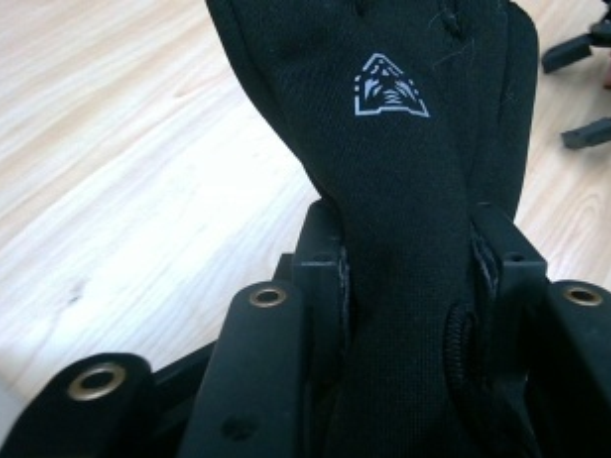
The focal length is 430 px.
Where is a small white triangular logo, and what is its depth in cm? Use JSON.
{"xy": [387, 94], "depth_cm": 9.6}
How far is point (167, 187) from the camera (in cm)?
29.2
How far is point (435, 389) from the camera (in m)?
0.08
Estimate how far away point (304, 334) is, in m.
0.07
